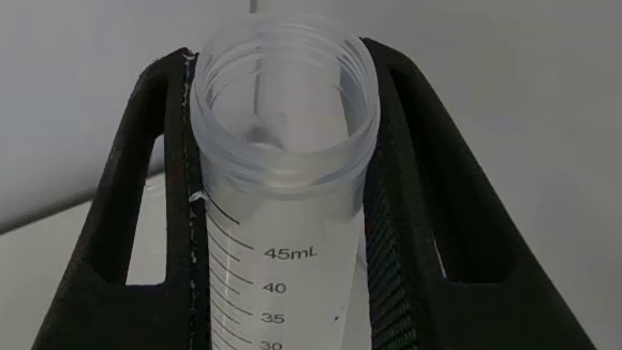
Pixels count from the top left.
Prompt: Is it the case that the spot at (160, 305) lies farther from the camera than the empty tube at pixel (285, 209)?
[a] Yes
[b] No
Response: b

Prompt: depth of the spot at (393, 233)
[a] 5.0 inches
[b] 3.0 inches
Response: a

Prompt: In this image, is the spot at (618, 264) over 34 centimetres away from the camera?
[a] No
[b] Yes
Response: a

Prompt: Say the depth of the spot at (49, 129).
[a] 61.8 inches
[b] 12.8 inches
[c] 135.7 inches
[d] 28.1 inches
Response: b

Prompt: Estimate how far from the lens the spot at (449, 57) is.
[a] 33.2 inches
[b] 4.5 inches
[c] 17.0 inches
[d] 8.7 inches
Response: d

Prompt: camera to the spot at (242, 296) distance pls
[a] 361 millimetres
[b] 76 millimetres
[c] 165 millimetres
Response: c

